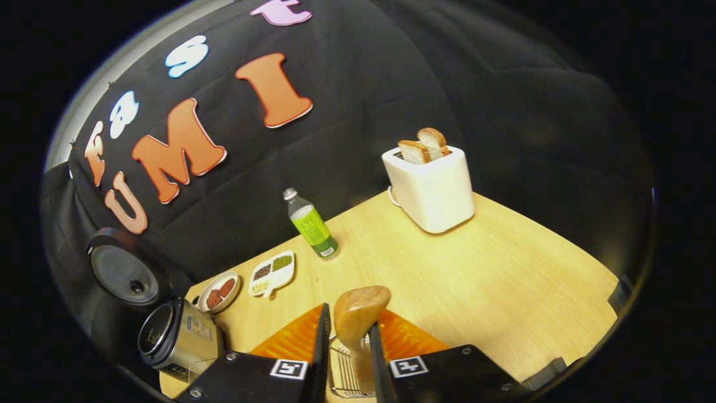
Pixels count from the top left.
What depth does the camera see the toaster at [431, 187] at? Use m. Answer in a sentence. -> It's about 0.326 m away.
What depth does the camera see the spot at pixel [252, 221] at? Use m. Answer in a sentence. -> It's about 0.656 m away.
What depth does the camera see the wooden spoon at [360, 313] at? Use m. Answer in a sentence. -> It's about 0.099 m away.
What depth does the camera see the green bottle at [311, 226] at? Use m. Answer in a sentence. -> It's about 0.437 m away.
What depth does the camera see the spot at pixel [277, 147] at? Use m. Answer in a sentence. -> It's about 0.587 m away.
